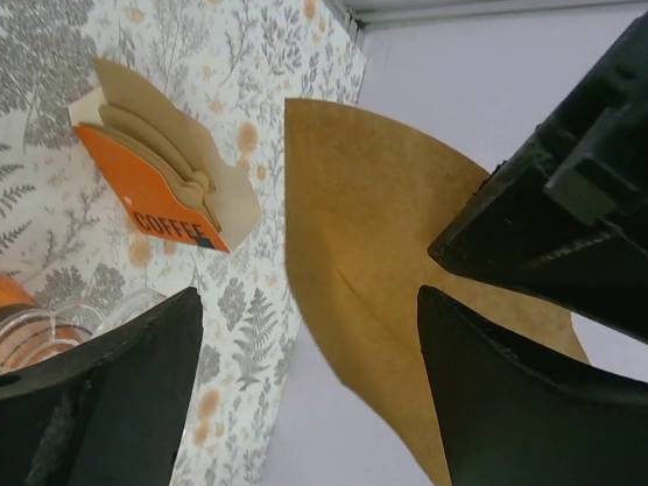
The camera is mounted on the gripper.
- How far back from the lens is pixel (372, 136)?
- about 5.3 inches
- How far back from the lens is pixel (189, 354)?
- about 5.1 inches
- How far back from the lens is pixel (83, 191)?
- about 16.2 inches
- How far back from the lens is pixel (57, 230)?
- about 15.7 inches
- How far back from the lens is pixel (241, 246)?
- about 24.2 inches
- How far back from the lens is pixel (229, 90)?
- about 21.4 inches
